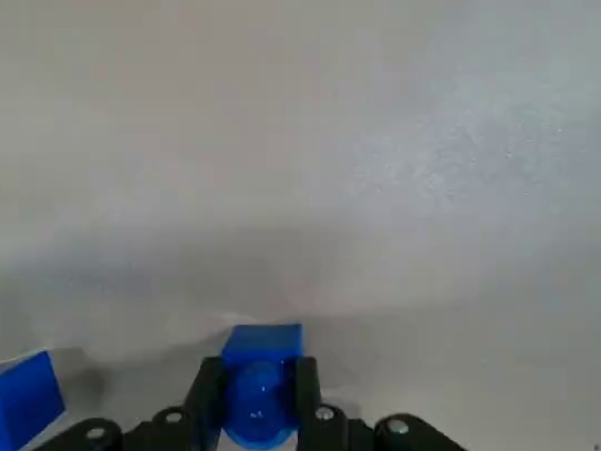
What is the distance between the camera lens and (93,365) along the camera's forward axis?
0.197 m

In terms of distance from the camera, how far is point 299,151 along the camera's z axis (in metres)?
0.191

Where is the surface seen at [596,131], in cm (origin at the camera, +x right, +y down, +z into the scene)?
(12.7, -4.1, 18.8)

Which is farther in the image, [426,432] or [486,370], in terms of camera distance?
[486,370]

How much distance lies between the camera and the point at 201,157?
19.3cm

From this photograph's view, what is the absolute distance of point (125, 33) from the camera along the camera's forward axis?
192 millimetres

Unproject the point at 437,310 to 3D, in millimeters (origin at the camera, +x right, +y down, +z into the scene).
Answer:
(61, 38, 192)

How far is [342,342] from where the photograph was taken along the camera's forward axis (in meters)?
0.193

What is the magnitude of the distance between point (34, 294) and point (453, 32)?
225 mm

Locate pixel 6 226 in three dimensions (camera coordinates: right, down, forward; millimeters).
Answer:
(-139, 1, 196)

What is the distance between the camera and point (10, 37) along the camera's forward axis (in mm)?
193

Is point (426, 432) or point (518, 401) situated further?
point (518, 401)

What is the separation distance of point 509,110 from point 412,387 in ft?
0.424

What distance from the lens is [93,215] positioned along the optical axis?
0.195 meters

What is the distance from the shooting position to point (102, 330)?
0.197 metres

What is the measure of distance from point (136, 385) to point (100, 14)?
0.172m

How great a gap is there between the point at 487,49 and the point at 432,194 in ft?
0.221

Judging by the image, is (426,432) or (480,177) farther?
(480,177)

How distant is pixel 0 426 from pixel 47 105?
137mm

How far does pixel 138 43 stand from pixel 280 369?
155mm

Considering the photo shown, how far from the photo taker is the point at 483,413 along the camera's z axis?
0.193 meters
